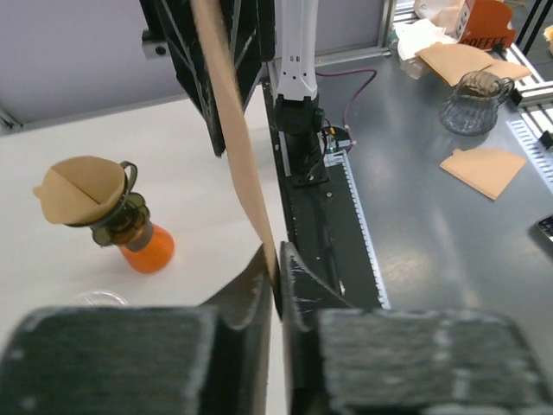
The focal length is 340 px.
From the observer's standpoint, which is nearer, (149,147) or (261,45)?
(261,45)

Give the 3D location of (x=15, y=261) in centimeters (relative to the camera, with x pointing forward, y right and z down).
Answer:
(66.7, -52.7, 10.3)

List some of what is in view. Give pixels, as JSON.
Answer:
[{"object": "glass jug", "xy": [473, 101]}]

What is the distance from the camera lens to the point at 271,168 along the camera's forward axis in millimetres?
702

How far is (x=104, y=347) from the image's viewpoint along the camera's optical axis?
3.2cm

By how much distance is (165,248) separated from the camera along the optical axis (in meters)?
0.606

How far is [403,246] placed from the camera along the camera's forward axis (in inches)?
22.79

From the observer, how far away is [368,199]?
63.3 cm

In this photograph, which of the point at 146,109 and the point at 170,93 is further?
the point at 170,93

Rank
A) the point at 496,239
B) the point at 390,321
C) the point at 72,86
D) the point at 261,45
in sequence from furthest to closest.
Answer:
the point at 72,86
the point at 496,239
the point at 261,45
the point at 390,321

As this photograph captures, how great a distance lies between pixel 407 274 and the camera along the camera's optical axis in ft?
1.817

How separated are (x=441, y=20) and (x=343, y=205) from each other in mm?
555

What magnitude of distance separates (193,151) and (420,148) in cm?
48.0

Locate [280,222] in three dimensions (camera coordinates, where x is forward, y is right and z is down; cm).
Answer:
(63.6, 0.2, 2.4)

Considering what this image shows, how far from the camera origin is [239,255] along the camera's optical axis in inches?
24.09

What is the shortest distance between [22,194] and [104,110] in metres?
0.291

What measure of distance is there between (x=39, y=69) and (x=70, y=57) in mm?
90

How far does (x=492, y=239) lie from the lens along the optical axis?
1.854 ft
